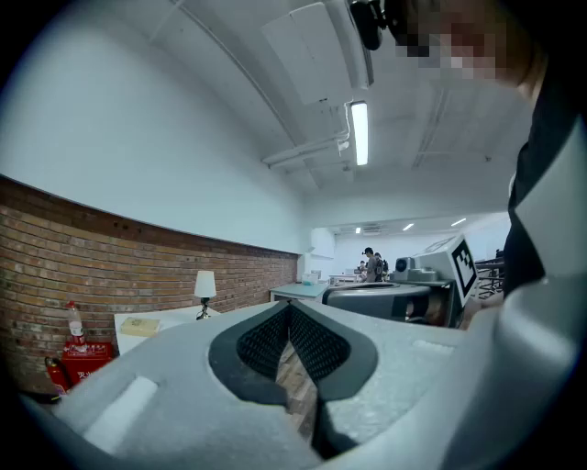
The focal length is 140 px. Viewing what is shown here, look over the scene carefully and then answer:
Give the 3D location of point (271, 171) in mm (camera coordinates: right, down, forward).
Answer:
(-360, -1072, 2263)

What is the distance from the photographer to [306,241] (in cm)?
336.5

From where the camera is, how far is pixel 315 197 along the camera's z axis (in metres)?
3.50

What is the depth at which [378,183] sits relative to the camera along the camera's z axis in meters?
2.90

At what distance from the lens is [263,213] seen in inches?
79.22

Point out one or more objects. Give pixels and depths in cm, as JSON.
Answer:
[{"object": "lamp", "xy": [204, 292], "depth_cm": 81.5}]

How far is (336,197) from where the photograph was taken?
3.28 m

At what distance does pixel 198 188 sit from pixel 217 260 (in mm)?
762

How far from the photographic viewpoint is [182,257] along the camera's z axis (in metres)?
1.04

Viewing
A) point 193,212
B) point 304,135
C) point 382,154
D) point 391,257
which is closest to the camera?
point 193,212

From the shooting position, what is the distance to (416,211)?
2455 mm

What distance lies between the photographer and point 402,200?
8.600 feet

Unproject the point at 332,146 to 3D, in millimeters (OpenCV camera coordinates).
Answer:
(579, -1237, 1745)

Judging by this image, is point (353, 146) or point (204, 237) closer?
point (204, 237)

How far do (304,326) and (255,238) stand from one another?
178.1 centimetres

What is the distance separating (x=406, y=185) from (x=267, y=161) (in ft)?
10.28

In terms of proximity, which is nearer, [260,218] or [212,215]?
[212,215]

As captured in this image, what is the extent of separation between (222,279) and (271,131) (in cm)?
219.2
